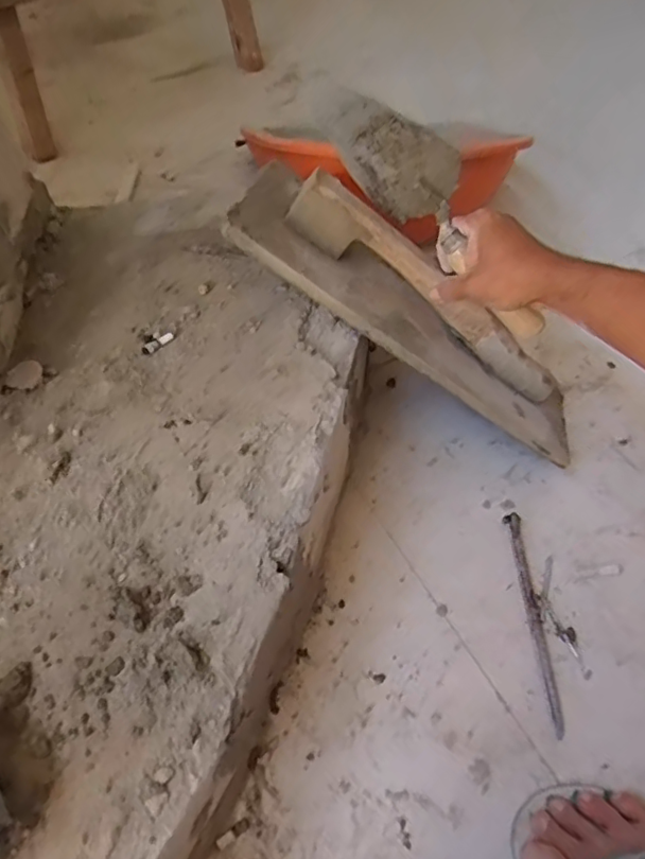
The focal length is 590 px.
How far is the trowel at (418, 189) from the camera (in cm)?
56.8
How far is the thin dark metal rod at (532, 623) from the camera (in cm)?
59.7
